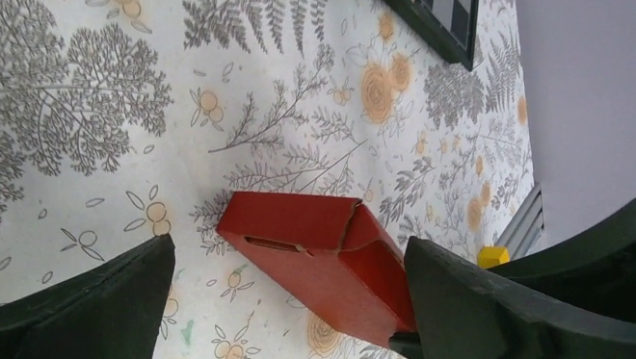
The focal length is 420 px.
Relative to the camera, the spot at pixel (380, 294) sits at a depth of 18.5 cm.
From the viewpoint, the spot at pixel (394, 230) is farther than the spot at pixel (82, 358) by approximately 25.9 cm.
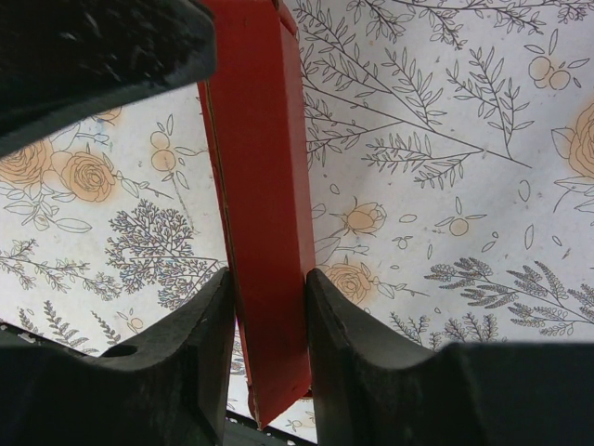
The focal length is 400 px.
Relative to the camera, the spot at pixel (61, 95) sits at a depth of 6.6 cm.
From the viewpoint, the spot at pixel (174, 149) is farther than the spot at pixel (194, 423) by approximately 13.3 cm.
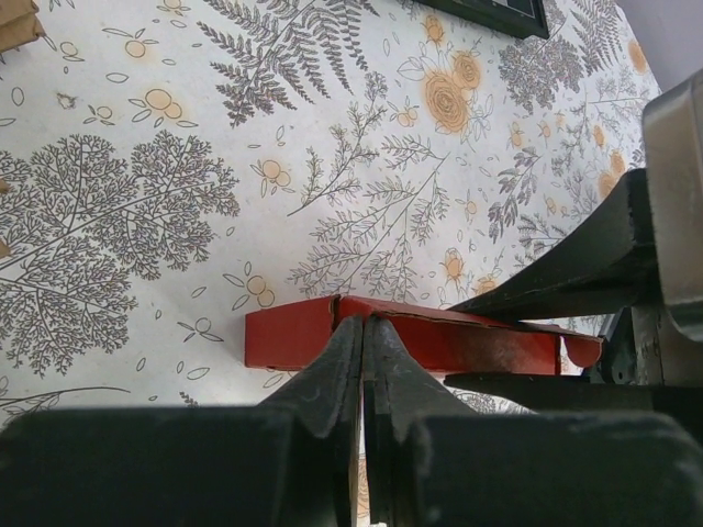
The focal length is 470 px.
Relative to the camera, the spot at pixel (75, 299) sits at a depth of 18.8 cm.
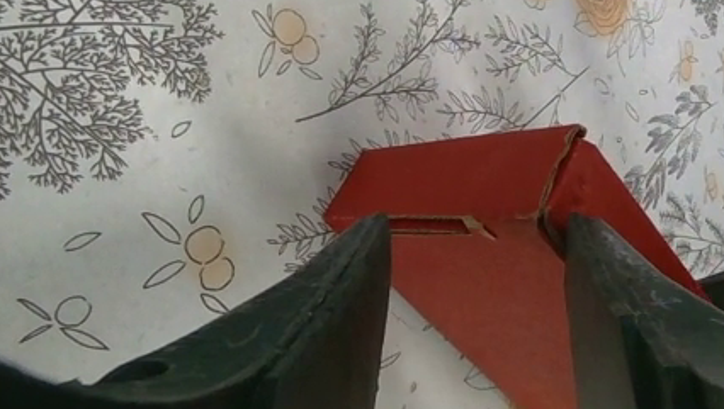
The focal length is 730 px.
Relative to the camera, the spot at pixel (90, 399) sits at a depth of 4.5 cm.
